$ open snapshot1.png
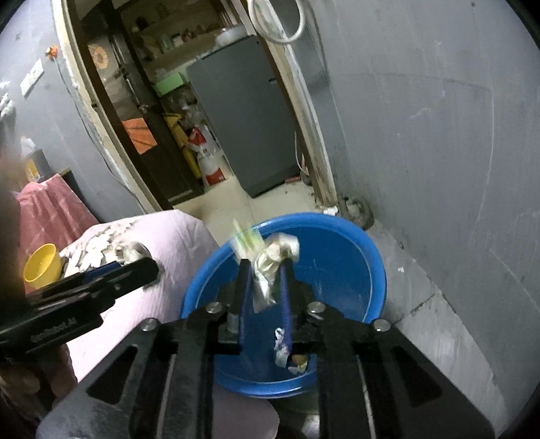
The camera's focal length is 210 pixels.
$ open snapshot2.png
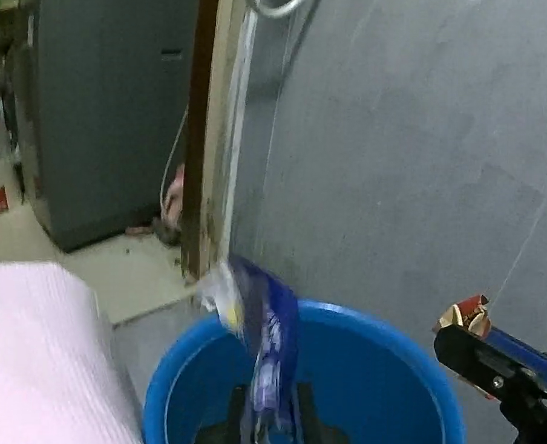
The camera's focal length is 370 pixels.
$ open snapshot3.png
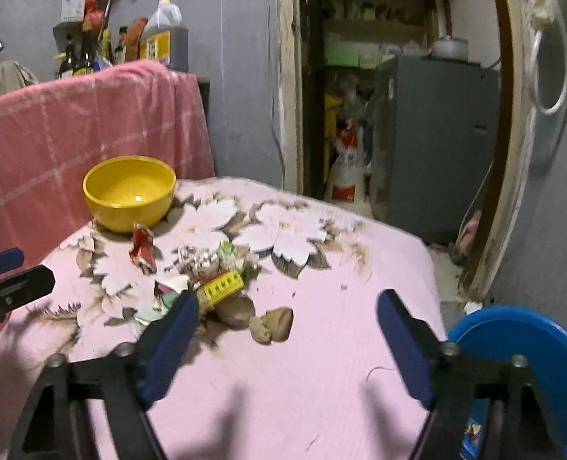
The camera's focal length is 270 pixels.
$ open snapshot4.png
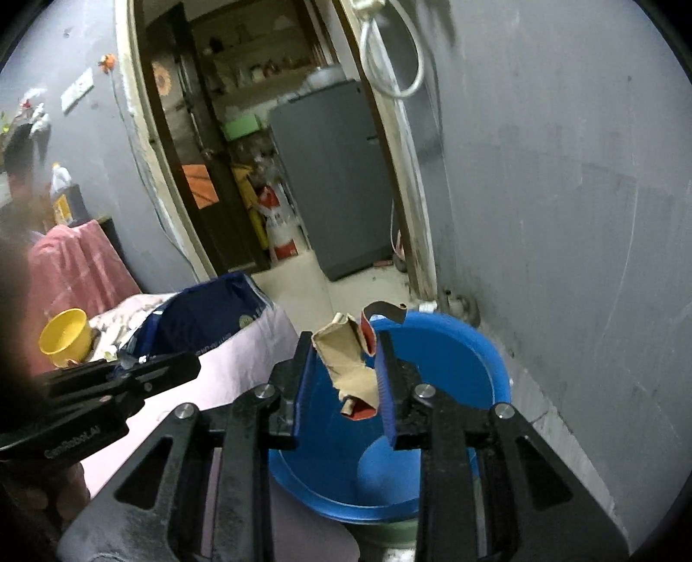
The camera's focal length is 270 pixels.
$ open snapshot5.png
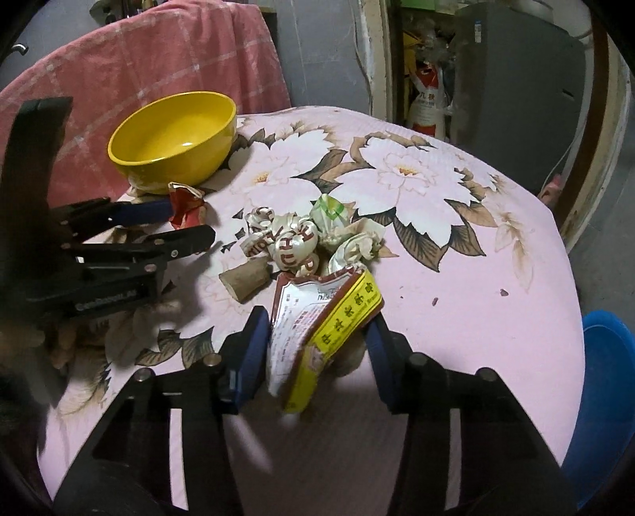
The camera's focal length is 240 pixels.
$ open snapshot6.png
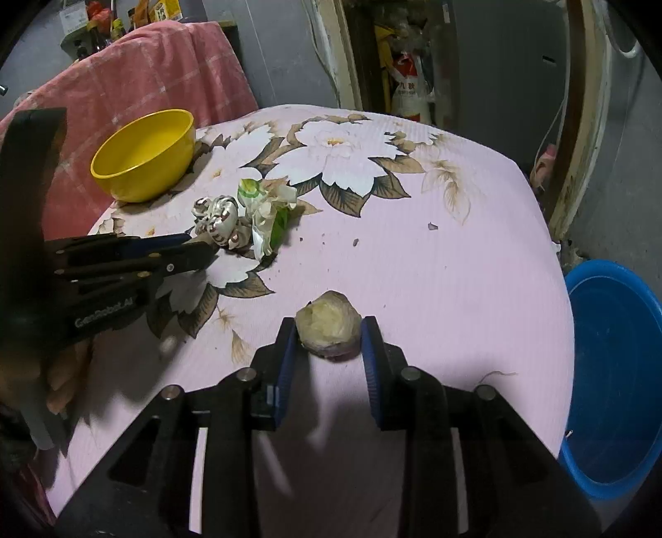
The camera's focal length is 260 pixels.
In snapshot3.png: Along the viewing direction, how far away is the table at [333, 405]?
15 centimetres
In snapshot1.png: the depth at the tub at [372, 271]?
21 centimetres
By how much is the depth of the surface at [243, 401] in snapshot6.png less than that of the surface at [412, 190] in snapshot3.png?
98 centimetres
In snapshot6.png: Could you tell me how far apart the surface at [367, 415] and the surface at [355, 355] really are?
3 centimetres
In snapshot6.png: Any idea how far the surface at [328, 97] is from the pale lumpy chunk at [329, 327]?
62 centimetres
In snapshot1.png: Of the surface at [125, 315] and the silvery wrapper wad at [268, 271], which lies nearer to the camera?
the silvery wrapper wad at [268, 271]
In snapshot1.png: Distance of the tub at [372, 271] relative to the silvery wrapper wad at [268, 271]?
15 centimetres
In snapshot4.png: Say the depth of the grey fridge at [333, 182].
108 centimetres
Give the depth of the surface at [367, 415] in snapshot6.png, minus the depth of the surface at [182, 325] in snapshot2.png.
-80 centimetres
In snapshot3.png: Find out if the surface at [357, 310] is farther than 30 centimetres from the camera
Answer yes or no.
no
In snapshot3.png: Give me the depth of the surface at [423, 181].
101 centimetres
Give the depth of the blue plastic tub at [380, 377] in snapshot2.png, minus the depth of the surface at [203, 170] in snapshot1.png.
-127 centimetres
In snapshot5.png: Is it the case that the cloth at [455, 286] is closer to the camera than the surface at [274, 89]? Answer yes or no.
yes
